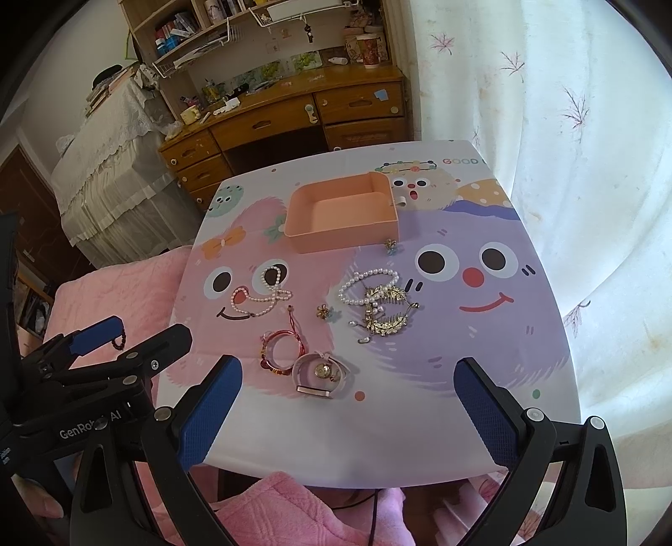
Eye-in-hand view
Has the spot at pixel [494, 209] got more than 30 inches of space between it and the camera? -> No
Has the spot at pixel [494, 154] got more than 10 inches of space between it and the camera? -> Yes
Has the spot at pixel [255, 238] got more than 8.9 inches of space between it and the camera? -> Yes
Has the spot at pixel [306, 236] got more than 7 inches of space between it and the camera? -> Yes
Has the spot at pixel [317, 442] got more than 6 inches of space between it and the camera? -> Yes
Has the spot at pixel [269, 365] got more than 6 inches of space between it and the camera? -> Yes
